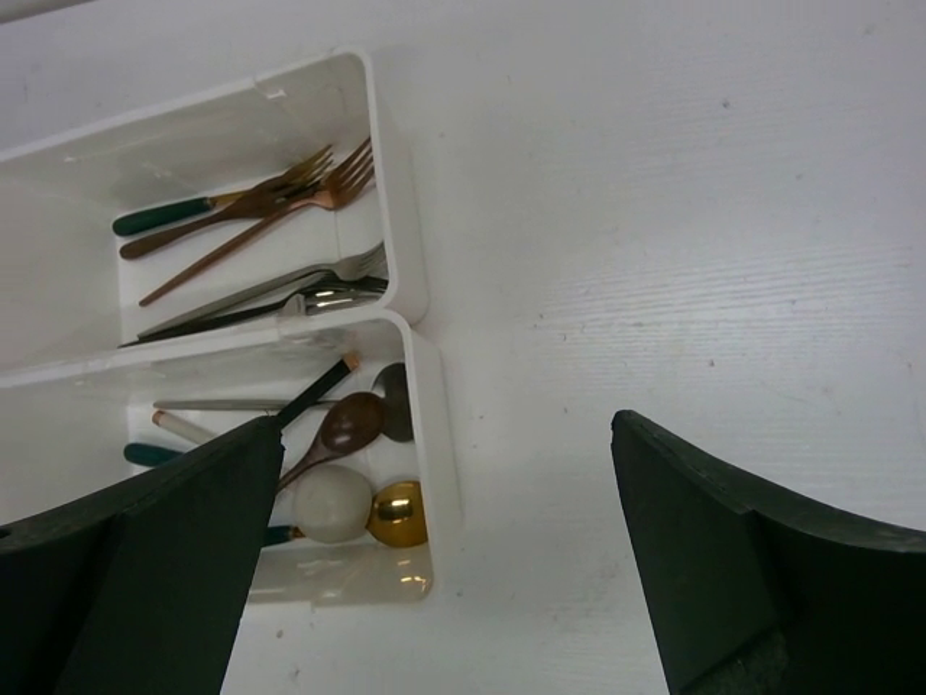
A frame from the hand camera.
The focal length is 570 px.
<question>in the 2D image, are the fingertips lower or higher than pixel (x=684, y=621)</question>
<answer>higher</answer>
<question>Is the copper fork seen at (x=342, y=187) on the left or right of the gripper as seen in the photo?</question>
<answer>left</answer>
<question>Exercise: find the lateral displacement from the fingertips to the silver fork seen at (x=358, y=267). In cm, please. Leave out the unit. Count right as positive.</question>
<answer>-6.3</answer>
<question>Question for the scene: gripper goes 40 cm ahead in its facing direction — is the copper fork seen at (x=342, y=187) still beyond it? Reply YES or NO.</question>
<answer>NO</answer>
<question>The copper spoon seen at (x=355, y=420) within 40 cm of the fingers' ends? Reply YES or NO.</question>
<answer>YES</answer>
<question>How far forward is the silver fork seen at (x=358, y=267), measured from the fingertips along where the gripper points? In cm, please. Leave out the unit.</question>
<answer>19.8</answer>
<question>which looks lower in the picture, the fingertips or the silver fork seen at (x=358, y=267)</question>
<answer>the fingertips</answer>
